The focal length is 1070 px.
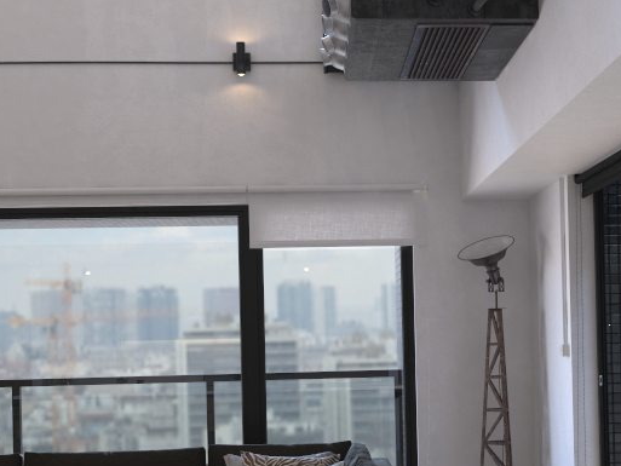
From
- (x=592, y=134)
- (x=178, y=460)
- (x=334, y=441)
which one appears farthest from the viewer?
(x=334, y=441)

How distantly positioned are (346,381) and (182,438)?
1017 mm

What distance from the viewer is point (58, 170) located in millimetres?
6350

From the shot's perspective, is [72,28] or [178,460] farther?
[72,28]

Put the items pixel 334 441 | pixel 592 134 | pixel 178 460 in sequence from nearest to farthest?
pixel 592 134 → pixel 178 460 → pixel 334 441

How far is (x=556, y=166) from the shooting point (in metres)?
5.06

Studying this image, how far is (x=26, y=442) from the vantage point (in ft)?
20.6

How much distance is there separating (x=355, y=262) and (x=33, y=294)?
1.88 m

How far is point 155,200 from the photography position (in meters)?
6.32

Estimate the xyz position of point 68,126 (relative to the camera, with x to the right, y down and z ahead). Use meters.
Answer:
(-1.38, -0.60, 6.38)

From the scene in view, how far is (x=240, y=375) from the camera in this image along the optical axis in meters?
6.32

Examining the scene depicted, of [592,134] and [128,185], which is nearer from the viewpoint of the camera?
[592,134]

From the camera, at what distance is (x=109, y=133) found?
20.9 feet

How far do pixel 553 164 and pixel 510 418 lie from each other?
186cm

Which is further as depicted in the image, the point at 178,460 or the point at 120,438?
the point at 120,438

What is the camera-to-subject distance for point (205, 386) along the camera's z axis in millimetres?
6312

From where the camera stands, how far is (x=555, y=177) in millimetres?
5418

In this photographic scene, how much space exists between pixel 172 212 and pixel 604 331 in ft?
8.55

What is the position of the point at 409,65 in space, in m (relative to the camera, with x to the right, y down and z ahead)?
(0.44, -0.74, 4.82)

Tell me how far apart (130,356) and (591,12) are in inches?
150

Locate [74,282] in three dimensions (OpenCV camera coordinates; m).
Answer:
(-1.37, 0.29, 6.37)

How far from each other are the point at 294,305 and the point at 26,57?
209 centimetres

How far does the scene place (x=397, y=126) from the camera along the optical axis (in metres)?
6.37
